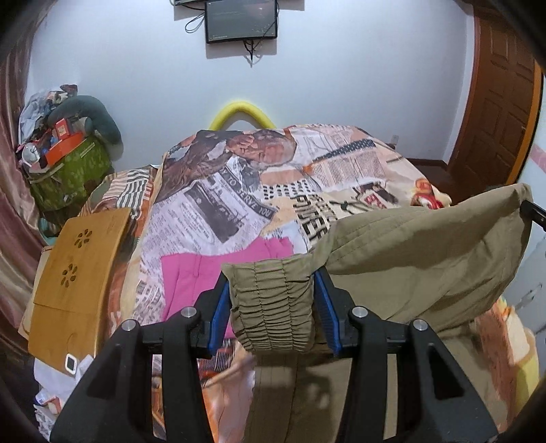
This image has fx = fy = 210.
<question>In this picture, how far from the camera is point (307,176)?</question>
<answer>Approximately 54.3 centimetres</answer>
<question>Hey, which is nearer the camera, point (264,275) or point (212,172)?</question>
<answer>Point (264,275)</answer>
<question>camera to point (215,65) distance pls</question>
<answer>Approximately 95.8 centimetres</answer>
